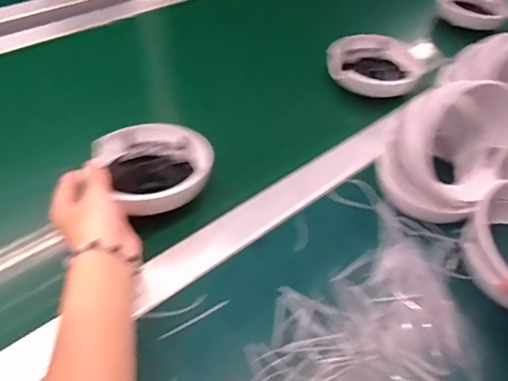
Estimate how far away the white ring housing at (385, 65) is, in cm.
64.1
